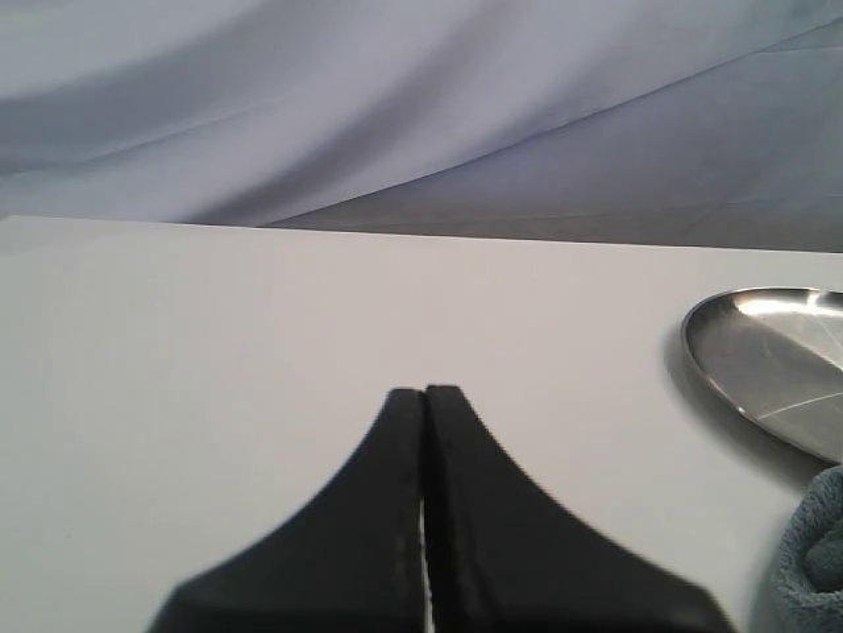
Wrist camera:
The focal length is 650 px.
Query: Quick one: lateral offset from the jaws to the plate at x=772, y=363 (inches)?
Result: Right: 10.1 in.
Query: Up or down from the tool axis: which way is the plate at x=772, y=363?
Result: Down.
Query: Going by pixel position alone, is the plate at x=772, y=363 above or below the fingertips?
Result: Above.
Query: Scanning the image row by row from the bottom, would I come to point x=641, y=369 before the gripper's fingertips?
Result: No.
